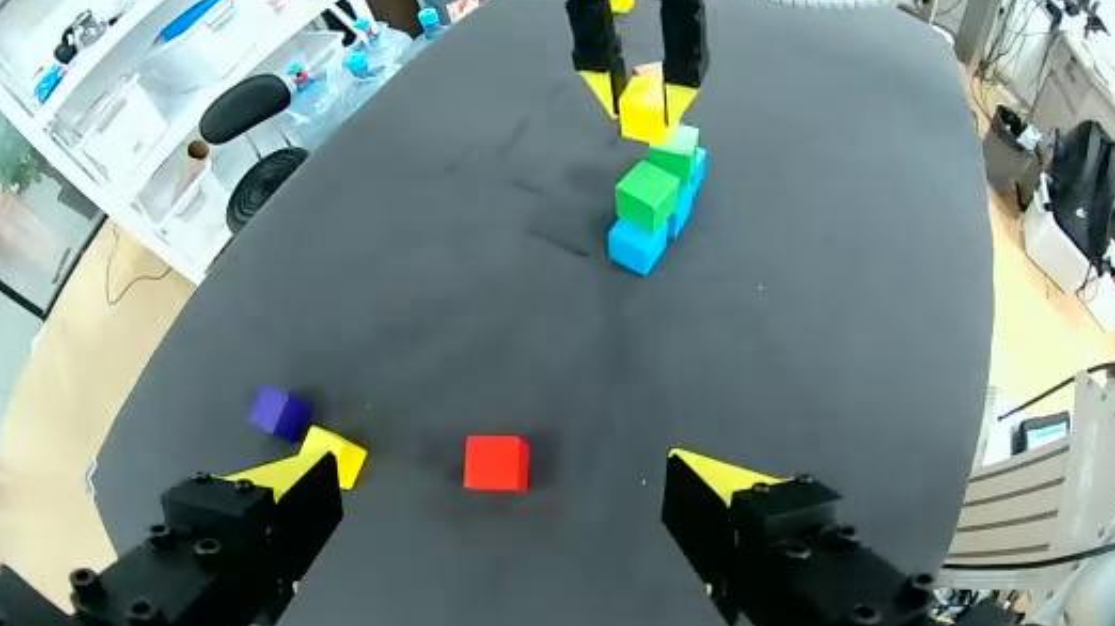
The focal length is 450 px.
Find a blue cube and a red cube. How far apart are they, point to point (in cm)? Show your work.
Blue cube: at (637, 248), depth ≈ 27.8 cm
Red cube: at (494, 458), depth ≈ 23.4 cm
Difference across the image ≈ 14.9 cm
Depth difference = 27.8 - 23.4 = 4.4 cm
Distance = sqrt(difference across the image^2 + depth difference^2) = sqrt(14.9^2 + 4.4^2) = 15.5 cm
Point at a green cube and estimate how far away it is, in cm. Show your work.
Position in the image: (646, 191)
Edge pixels: (617, 183), (672, 208)
Size in pixels = sqrt((672 - 617)^2 + (208 - 183)^2) = 60 px
True size ≈ 3.7 cm
Depth = focal length * true size / size in pixels = 450 * 3.7 / 60 = 27.8 cm
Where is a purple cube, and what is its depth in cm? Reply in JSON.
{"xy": [280, 415], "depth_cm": 27.8}
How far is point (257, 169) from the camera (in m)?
1.14
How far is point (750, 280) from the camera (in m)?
0.28
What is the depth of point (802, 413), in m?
0.23
